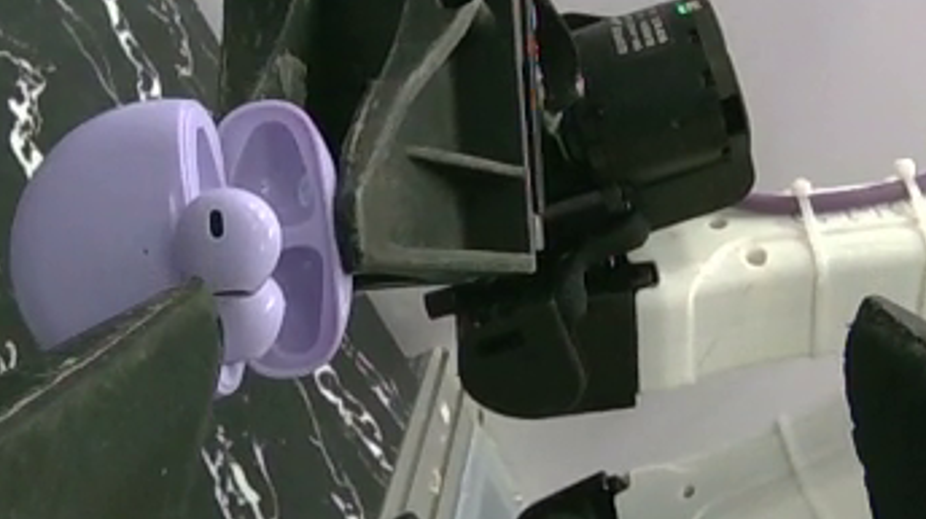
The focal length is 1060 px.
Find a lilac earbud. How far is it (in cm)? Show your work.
Position in the image: (224, 229)
Endpoints: (183, 209), (272, 269)
Size in pixels = sqrt((272 - 183)^2 + (269 - 209)^2) = 107 px
True size: about 1.6 cm
Distance = focal length * true size / size in pixels = 1060 * 1.6 / 107 = 15.9 cm
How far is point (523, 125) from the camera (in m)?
0.251
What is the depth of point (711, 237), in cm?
37.9
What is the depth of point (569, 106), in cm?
33.1
